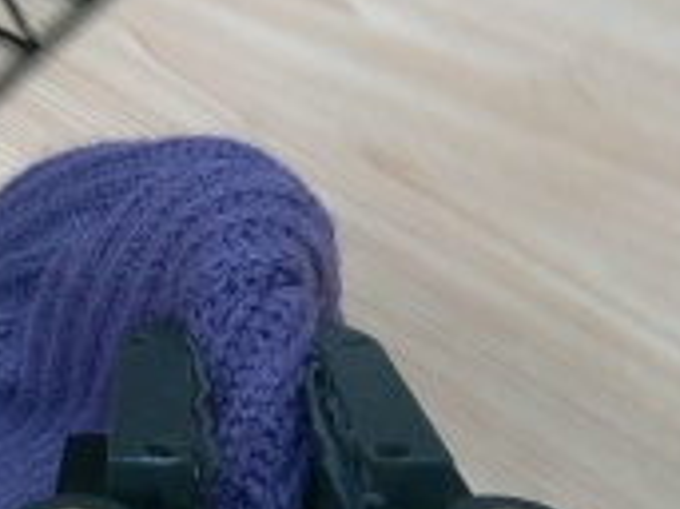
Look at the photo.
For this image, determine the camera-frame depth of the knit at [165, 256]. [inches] Roughly 5.1 inches
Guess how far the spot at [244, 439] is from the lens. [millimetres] Roughly 92 millimetres
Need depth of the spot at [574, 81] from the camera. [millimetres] Roughly 301 millimetres
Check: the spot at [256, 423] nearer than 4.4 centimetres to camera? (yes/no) No
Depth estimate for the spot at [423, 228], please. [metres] Roughly 0.261 metres
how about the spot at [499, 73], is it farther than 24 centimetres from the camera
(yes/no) Yes
